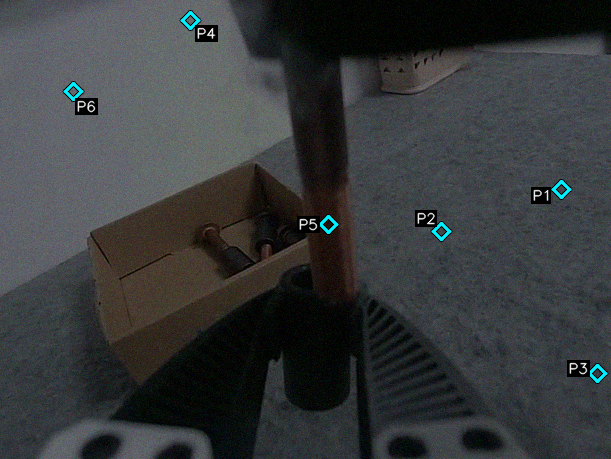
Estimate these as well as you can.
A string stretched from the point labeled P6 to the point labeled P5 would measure 17 in.
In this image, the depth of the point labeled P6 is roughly 18 in.
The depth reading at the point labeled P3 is 9 in.
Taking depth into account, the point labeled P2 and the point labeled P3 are 6 in apart.
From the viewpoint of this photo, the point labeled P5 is 4 in away.
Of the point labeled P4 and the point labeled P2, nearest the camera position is the point labeled P2.
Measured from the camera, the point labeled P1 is 14 in away.
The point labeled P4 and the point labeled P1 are 16 in apart.
